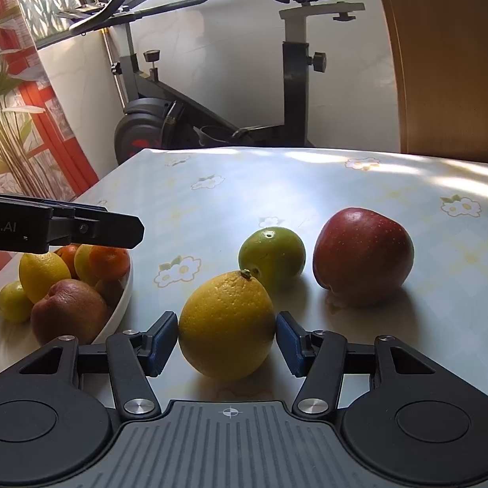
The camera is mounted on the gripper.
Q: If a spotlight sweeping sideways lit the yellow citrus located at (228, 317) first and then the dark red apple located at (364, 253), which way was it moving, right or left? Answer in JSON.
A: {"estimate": "right"}
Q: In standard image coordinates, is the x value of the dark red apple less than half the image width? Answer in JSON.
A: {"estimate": "no"}
